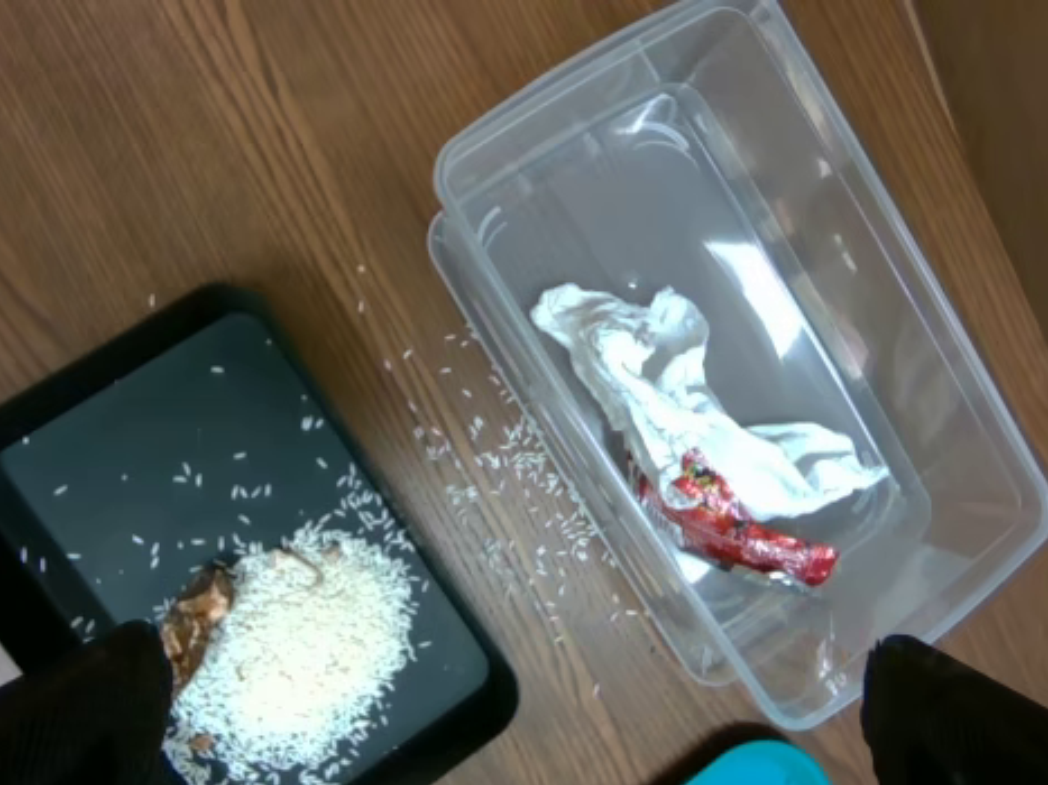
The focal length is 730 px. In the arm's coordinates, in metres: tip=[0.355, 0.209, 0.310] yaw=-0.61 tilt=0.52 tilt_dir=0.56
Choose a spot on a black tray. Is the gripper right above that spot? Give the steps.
Black tray: at (48, 483)
Spot straight below the gripper: (396, 476)
Gap right in the picture ≈ -0.176 m
Gap up in the picture ≈ -0.003 m
Picture right, in the arm's axes = (cos(yaw), sin(yaw)) = (cos(-0.61), sin(-0.61)) = (0.820, -0.573)
Picture up, in the arm's axes = (-sin(yaw), cos(yaw)) = (0.573, 0.820)
Move = gap right × picture right + gap up × picture up = -0.176 × (0.820, -0.573) + (-0.003) × (0.573, 0.820) = (-0.146, 0.098) m
Goal = tip + move = (0.355, 0.209) + (-0.146, 0.098) = (0.209, 0.307) m
Distance to move = √((-0.146)² + 0.098²) = 0.176 m
Lined up (within 0.02 m)? 0.176 ≥ 0.02, so no
